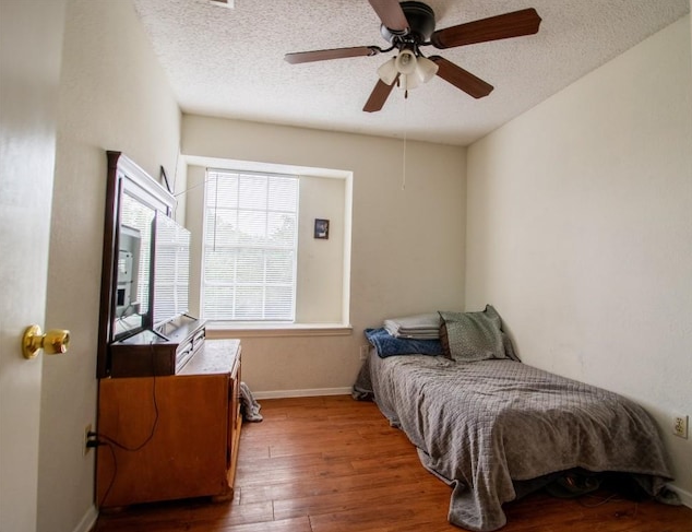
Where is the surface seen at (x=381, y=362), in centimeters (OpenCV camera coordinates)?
(31, 85, 295)

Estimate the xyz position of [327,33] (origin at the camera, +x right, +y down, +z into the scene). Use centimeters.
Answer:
(-11, -137, 197)

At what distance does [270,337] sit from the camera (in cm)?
316

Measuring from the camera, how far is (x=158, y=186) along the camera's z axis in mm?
2195

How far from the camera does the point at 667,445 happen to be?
1827mm

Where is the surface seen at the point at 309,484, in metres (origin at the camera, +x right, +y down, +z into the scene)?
(-0.21, 1.23, 1.89)

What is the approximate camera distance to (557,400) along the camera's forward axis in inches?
75.5

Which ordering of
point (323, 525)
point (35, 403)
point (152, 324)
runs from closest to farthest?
point (35, 403)
point (323, 525)
point (152, 324)

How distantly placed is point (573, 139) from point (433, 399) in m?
2.09

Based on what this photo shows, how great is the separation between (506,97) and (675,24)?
975 millimetres

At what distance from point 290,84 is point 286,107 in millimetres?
380

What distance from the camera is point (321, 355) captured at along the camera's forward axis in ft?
10.7

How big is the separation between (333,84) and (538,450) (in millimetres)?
2670

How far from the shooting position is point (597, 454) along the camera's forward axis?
5.86 feet

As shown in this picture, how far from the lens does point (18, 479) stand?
650mm

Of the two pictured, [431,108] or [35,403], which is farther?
[431,108]

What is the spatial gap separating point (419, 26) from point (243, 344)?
277 centimetres

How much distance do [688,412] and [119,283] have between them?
299 cm

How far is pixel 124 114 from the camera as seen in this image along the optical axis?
1770 millimetres

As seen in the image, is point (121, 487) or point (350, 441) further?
point (350, 441)

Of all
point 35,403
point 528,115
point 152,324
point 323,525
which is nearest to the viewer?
point 35,403

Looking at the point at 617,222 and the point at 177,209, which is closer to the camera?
the point at 617,222

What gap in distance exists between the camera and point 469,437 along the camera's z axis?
5.73 ft
